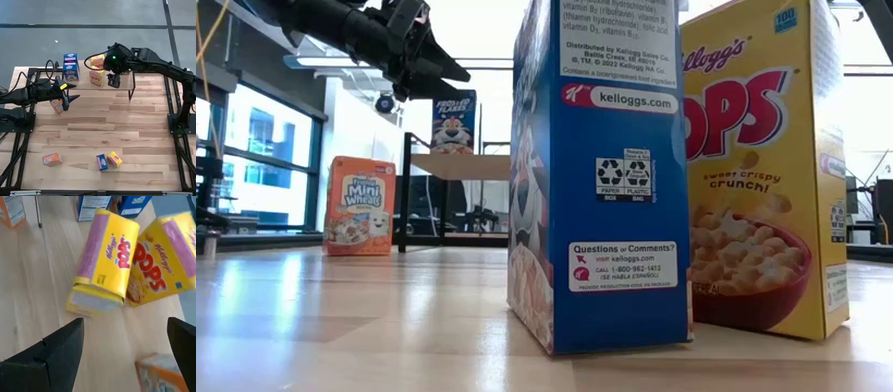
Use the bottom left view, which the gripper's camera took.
| the orange box at (162, 370) offset from gripper (L/R) (centimeters; positive means right) | +4.3 |
| the orange box at (162, 370) approach-axis distance ahead of gripper (centimeters) | 4.9 |
